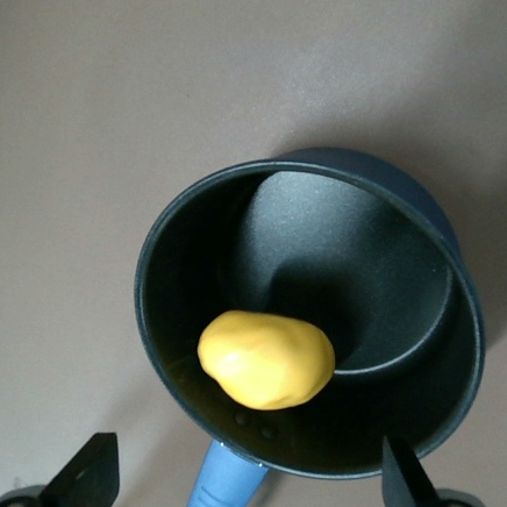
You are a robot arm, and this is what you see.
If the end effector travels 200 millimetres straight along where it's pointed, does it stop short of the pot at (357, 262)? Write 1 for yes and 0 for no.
0
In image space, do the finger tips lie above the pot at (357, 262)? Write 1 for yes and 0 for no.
0
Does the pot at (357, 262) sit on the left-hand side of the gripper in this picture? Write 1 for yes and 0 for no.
0
